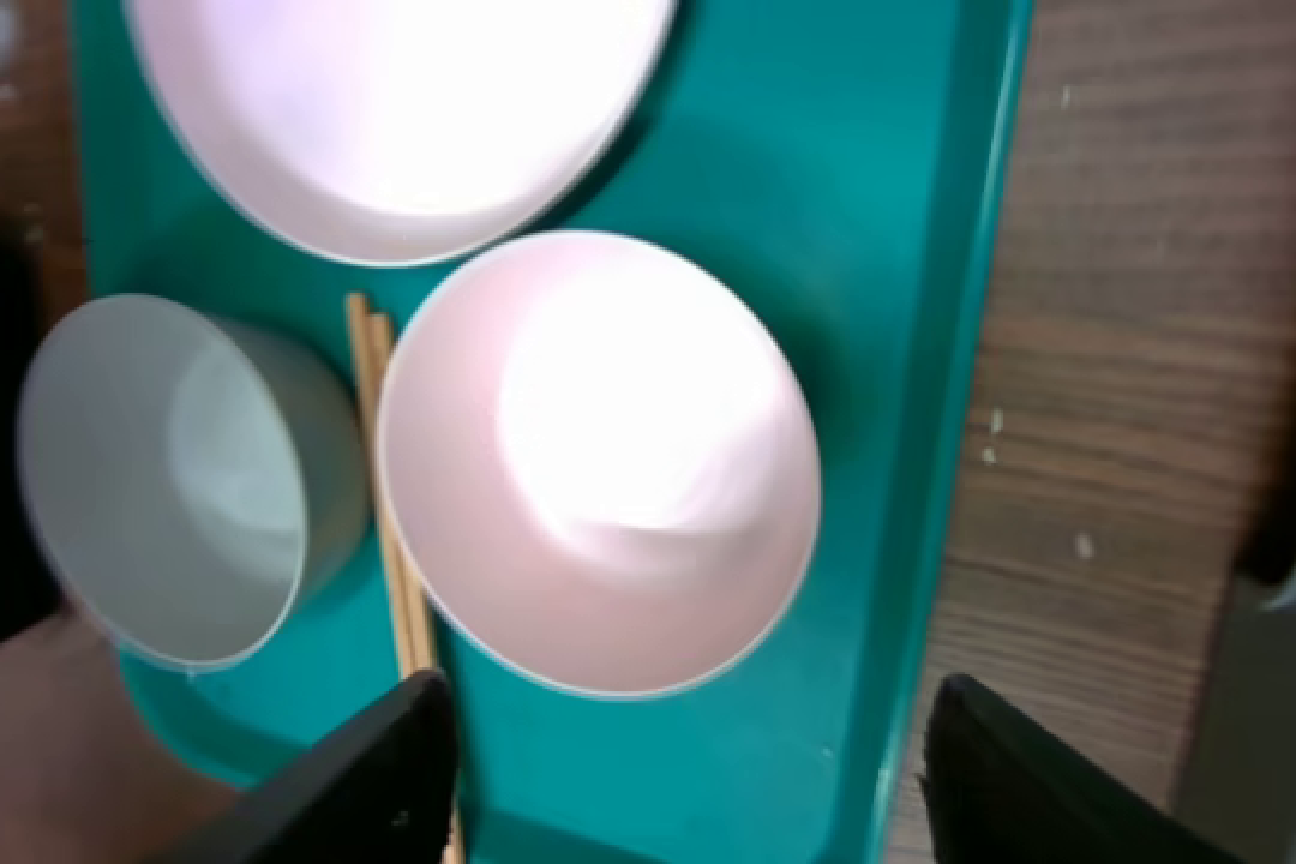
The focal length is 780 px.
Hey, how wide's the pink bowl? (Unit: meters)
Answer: 0.115 m
